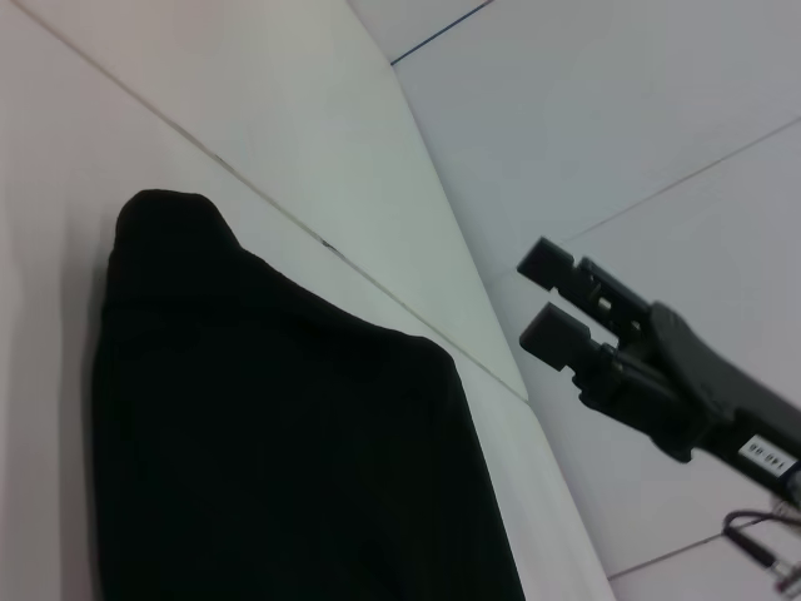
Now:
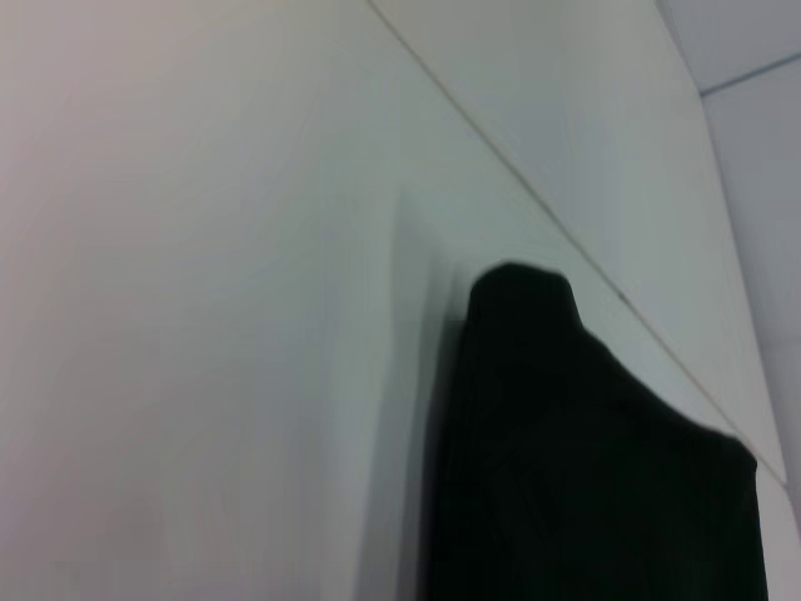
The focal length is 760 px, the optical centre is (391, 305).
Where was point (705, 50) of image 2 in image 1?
[386, 22]
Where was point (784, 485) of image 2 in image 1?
[526, 401]
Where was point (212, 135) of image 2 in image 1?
out of view
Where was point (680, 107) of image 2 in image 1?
[370, 75]
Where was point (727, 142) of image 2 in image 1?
[423, 105]
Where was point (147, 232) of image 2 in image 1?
out of view
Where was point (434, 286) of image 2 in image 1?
[75, 236]
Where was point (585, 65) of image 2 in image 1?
[251, 30]
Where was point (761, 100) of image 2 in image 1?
[444, 63]
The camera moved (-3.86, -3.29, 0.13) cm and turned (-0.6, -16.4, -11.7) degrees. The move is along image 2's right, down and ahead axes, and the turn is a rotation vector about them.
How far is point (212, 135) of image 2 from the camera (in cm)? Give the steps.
Same point in image 1: out of view, so can't triangulate
Estimated depth ≈ 20.0 cm
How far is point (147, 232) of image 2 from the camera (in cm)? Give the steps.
Same point in image 1: out of view, so can't triangulate
Estimated depth ≈ 17.2 cm
